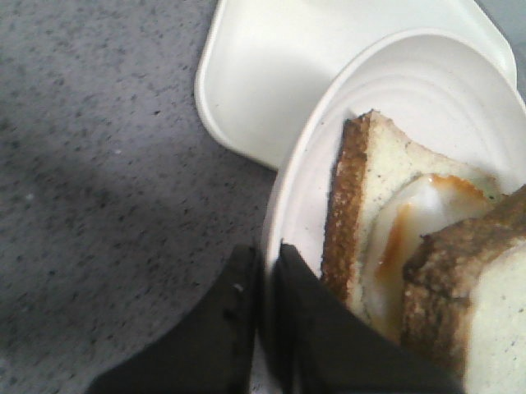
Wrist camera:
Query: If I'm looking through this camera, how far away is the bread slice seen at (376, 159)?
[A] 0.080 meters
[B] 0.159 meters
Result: B
